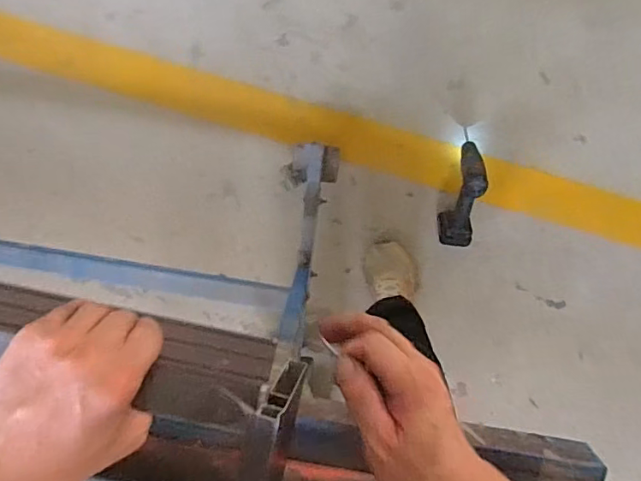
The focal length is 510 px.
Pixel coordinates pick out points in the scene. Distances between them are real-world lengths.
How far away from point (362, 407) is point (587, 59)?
3.986 ft

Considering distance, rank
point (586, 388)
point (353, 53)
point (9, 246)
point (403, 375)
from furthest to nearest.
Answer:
1. point (586, 388)
2. point (353, 53)
3. point (9, 246)
4. point (403, 375)

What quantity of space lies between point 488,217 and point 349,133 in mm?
400

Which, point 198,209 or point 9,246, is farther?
point 198,209

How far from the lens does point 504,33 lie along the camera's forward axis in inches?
48.69

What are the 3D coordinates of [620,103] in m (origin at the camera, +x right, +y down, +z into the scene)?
(0.751, -0.343, 1.270)

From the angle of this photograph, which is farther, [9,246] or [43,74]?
[43,74]

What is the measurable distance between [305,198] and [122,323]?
796mm

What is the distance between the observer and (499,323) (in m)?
1.319

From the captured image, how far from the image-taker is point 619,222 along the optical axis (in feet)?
4.548

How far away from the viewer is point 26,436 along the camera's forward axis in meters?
0.299

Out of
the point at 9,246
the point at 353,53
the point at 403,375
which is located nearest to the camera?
the point at 403,375

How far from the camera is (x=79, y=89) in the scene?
124.0cm

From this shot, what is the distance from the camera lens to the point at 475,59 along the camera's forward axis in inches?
48.87

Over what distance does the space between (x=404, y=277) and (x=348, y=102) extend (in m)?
0.451

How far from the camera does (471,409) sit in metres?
1.334

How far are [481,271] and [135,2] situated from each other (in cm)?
106.8

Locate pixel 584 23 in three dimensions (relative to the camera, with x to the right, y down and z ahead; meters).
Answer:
(0.638, -0.524, 1.209)

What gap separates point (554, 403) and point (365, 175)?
0.768 m

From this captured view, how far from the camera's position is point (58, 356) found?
30.5 cm

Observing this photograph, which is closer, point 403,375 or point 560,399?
point 403,375

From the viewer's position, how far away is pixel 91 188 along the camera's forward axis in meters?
1.308

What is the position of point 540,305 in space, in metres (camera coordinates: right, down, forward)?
(0.555, 0.161, 1.307)
